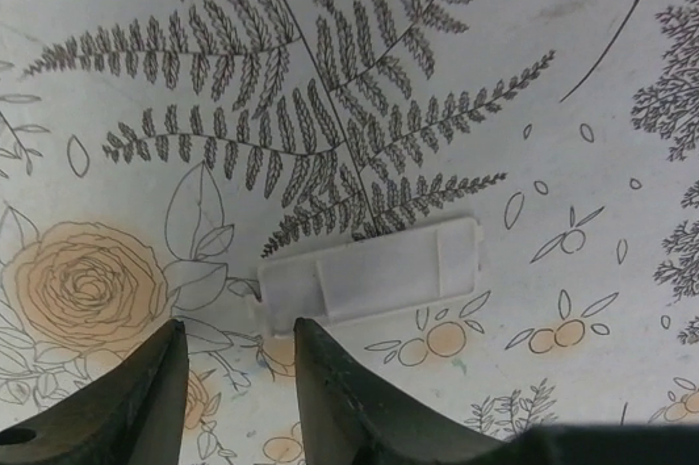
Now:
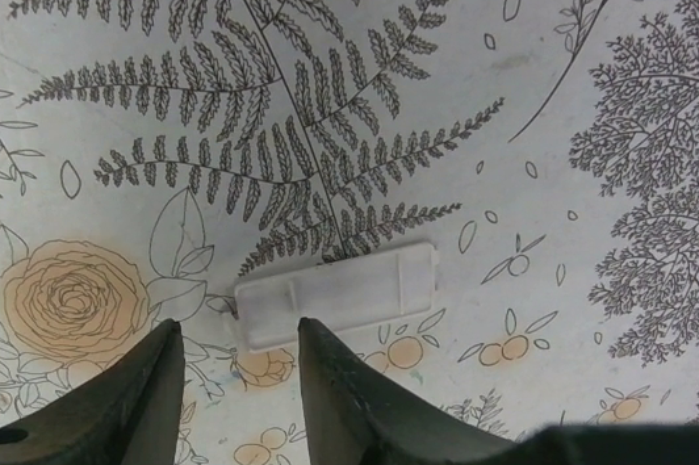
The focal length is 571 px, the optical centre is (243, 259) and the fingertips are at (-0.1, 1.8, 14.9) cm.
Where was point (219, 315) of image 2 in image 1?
[242, 300]
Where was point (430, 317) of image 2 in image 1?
[473, 300]
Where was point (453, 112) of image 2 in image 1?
[496, 69]
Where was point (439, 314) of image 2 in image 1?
[483, 297]
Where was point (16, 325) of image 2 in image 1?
[30, 312]
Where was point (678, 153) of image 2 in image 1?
out of view
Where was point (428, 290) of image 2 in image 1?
[471, 271]
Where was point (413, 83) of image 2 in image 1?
[449, 37]
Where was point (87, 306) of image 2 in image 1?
[102, 292]
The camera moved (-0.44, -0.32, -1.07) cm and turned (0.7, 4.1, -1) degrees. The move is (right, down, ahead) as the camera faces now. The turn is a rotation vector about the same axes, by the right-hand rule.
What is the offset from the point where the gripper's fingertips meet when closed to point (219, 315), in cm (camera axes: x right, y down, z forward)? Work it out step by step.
Match in image 1: (242, 300)
Lens distortion: small
Without the rotation = (242, 300) rotated by (-0.7, -4.1, 1) degrees = (200, 307)
Parallax in x = 200 - 219 = -19 px
Pixels from centre = 200 - 243 = -43 px
Depth = (focal length · move right - pixels from centre · move ahead) / parallax = (571 · (-0.44) - (-43) · (-1.07)) / (-19) = (-251.24 - 46.01) / (-19) = -297.25 / (-19) = 15.6 cm
Right of the camera = (x - centre x) · depth / focal length = (219 - 243) · 15.6 / 571 = -0.7 cm
Down from the camera = (y - centre y) · depth / focal length = (315 - 259) · 15.6 / 571 = 1.5 cm
Offset = (right, down, depth) - fingertips = (-0.7, 1.5, 15.6) - (-0.1, 1.8, 14.9) = (-0.6, -0.3, 0.7) cm
Between the fingers? maybe
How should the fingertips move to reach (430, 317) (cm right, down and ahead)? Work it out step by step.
Match in image 1: (473, 300)
Lens distortion: small
Without the rotation = (473, 300) rotated by (-0.7, -4.1, 1) degrees = (426, 309)
Parallax in y = 309 - 317 = -8 px, too small to triangulate
Depth by eye ≈ 16.9 cm
Right of the camera = (x - centre x) · depth / focal length = (430 - 243) · 16.9 / 571 = 5.5 cm
Down from the camera = (y - centre y) · depth / focal length = (317 - 259) · 16.9 / 571 = 1.7 cm
Offset = (right, down, depth) - fingertips = (5.5, 1.7, 16.9) - (-0.1, 1.8, 14.9) = (5.6, -0.1, 2.0) cm
Between the fingers? no
